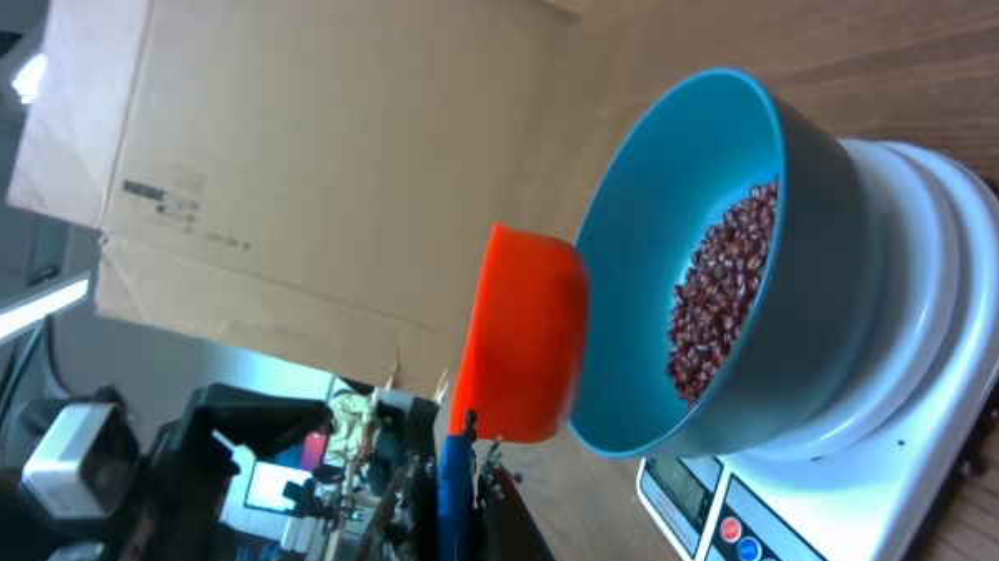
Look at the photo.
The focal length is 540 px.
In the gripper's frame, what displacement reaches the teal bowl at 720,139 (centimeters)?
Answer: 11.7 centimeters right / 3.3 centimeters up / 19.2 centimeters forward.
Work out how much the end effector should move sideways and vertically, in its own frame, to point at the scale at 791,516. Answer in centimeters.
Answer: 13.3 centimeters right / 10.4 centimeters down.
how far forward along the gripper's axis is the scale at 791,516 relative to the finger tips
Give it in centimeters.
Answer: 9.4 centimeters.
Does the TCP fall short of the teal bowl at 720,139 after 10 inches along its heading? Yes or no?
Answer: No.
